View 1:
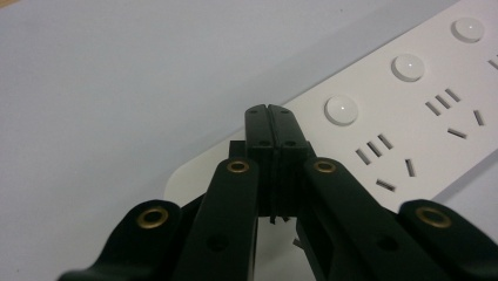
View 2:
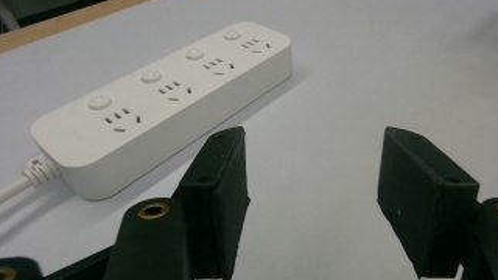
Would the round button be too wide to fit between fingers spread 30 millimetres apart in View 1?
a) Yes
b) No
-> b
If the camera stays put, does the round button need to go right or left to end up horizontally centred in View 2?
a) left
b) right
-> b
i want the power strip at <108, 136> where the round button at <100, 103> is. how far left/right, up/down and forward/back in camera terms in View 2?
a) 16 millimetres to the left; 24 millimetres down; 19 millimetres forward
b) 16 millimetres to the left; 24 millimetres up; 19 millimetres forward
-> b
